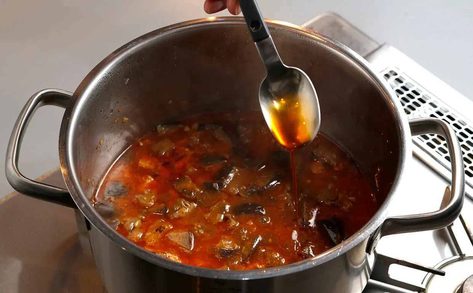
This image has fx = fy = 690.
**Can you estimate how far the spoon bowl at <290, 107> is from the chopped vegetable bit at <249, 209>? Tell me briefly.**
About 0.083 m apart.

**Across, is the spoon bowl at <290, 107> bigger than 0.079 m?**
no

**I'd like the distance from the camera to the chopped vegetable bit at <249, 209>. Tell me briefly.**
Looks like 0.517 m.

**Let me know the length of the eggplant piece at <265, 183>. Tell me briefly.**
Probably 0.031 m.

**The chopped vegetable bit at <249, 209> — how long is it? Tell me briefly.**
Estimated 0.023 m.

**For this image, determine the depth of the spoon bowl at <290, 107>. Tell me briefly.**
Estimated at 0.514 m.

